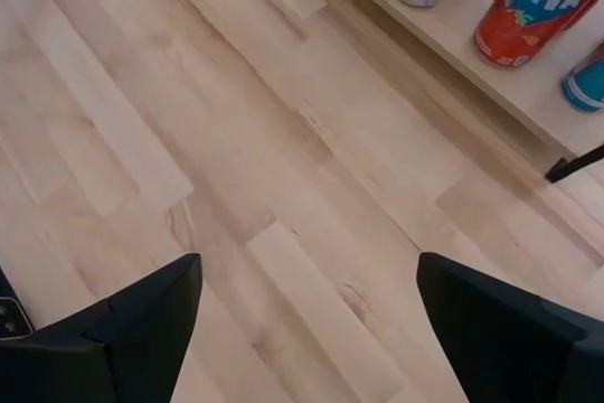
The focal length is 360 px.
(1) Relative to the gripper's current aim, how far over and up or down is the can at x=602, y=80?
[a] right by 280mm and down by 47mm [b] left by 280mm and down by 47mm [c] left by 280mm and up by 47mm [d] right by 280mm and up by 47mm
Solution: [d]
(2) How far ahead of the fingertips is the can at x=602, y=80, measured along the gripper's pointing direction?
[a] 250mm [b] 152mm
Solution: [a]
